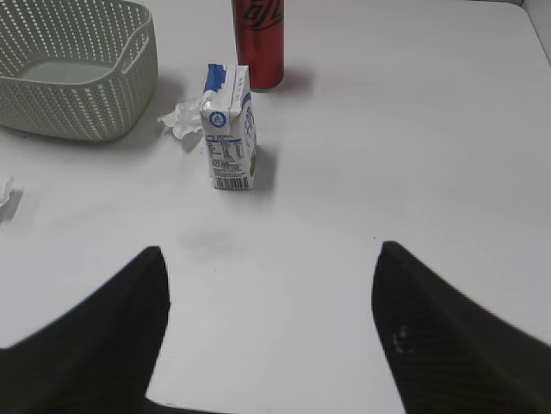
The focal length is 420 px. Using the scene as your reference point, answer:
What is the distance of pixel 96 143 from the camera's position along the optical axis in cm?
46.1

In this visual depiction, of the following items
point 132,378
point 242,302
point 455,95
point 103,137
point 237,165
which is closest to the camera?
point 132,378

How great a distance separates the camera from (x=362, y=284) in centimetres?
35.3

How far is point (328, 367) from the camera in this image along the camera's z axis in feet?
1.029

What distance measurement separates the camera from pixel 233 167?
0.387m

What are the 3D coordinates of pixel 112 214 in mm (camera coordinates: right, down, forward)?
(-157, 22, 404)

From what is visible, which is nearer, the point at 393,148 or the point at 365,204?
the point at 365,204

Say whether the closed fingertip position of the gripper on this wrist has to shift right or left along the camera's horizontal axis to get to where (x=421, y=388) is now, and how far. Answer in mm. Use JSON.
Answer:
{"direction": "right", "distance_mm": 32}

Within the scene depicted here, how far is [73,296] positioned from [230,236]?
0.138 metres

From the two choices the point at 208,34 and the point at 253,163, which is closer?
the point at 253,163

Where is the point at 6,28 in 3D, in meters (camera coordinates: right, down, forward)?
(-0.316, -0.189, 0.496)

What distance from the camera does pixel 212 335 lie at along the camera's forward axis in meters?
0.331

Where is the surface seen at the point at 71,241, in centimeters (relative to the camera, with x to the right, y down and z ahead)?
(-18.8, 4.5, 38.7)

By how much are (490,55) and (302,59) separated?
9.22 inches

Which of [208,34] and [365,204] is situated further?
[208,34]

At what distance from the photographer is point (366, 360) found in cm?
31.6

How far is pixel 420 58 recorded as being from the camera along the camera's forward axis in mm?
535

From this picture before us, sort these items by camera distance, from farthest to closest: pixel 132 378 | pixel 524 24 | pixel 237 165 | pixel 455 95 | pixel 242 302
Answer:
pixel 524 24, pixel 455 95, pixel 237 165, pixel 242 302, pixel 132 378

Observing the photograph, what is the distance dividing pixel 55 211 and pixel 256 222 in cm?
19.4

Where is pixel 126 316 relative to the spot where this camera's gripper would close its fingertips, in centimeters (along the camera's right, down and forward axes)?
(-3.1, 0.1, -3.1)

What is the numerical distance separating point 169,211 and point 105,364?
33.2cm

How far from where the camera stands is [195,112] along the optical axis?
0.463m

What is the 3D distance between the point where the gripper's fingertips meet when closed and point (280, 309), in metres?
0.231

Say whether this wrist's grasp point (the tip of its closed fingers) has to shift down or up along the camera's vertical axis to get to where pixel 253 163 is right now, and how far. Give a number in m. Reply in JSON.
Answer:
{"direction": "up", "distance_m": 0.052}

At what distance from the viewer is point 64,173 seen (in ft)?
1.431

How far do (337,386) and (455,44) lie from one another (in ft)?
1.478

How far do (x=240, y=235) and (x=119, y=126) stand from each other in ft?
0.566
